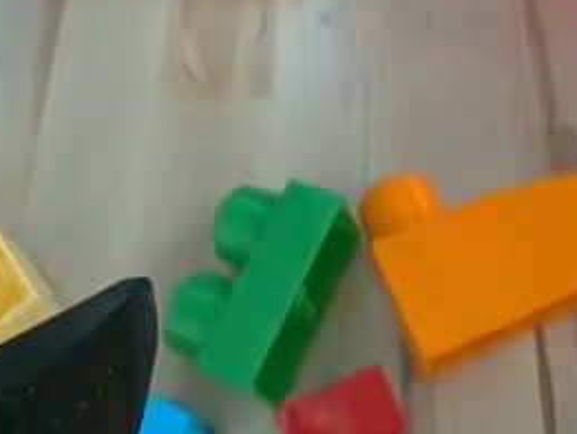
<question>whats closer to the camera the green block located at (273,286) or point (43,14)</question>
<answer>green block located at (273,286)</answer>
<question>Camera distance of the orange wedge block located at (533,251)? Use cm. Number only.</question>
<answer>20.4</answer>
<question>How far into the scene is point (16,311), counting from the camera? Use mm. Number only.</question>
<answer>228</answer>
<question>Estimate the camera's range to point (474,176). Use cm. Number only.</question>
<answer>24.7</answer>
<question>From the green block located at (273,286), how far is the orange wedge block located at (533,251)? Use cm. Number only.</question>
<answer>7.6</answer>
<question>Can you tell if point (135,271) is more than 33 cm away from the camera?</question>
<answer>no</answer>
